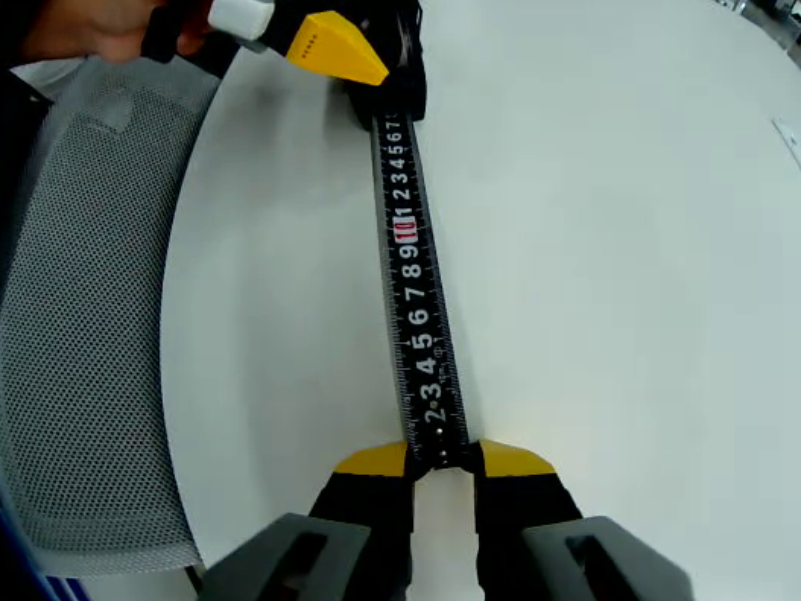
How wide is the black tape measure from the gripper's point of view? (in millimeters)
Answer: approximately 22 mm
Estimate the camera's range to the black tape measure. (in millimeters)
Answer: approximately 118 mm
